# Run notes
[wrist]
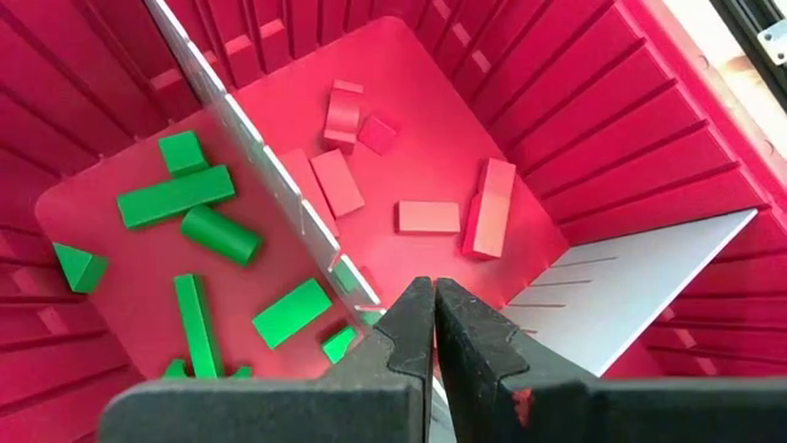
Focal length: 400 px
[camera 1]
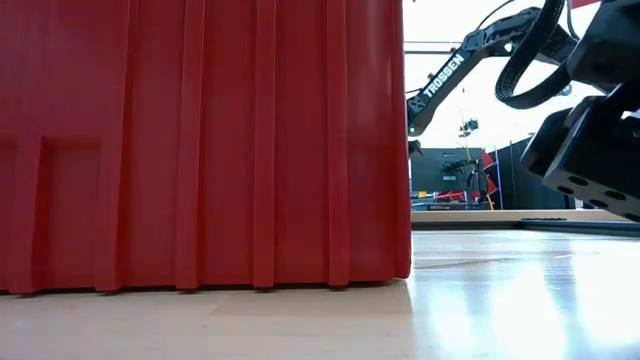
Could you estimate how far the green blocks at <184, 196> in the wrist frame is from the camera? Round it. 14 inches
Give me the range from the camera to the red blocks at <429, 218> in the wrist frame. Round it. 15 inches
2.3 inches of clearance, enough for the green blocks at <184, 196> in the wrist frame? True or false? True
